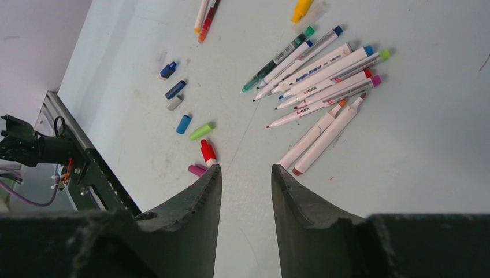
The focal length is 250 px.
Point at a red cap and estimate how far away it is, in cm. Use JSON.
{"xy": [206, 147], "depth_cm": 35.5}
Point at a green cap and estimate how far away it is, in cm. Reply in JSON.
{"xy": [204, 130], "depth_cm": 36.3}
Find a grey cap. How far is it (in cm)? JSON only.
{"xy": [175, 101], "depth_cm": 41.1}
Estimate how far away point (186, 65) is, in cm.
42.0
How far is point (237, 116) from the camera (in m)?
0.345
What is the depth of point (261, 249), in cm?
29.6
